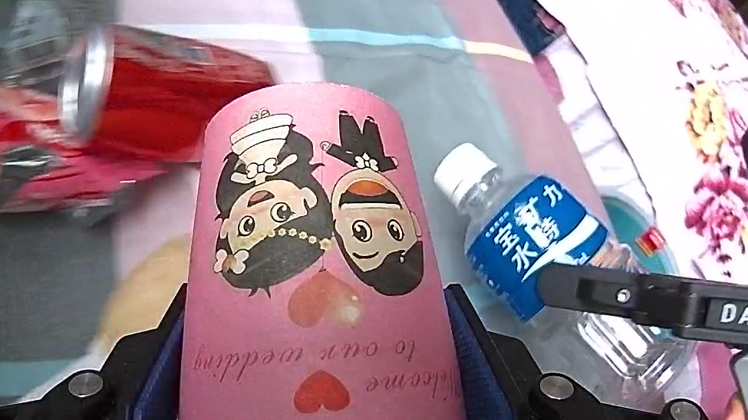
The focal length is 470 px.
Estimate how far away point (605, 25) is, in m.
0.639
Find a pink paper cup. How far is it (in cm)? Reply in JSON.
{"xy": [313, 293], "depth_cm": 7.8}
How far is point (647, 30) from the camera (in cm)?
57.8
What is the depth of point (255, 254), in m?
0.083
